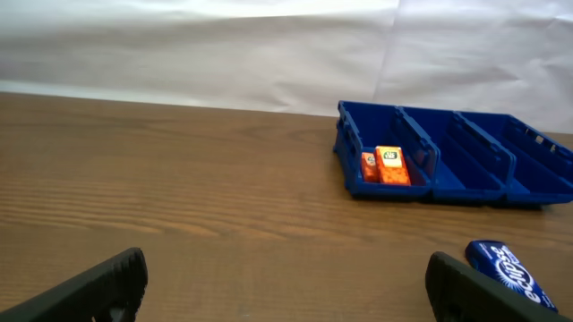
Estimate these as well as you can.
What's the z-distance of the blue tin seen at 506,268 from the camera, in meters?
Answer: about 0.279 m
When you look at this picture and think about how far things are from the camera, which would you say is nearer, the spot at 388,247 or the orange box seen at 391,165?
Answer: the spot at 388,247
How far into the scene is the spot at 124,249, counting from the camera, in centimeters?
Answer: about 28.8 cm
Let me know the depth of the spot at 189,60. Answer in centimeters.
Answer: about 55.0 cm
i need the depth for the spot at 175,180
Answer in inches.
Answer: about 15.3 in
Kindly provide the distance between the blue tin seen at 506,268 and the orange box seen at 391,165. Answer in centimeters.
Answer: about 16.2 cm
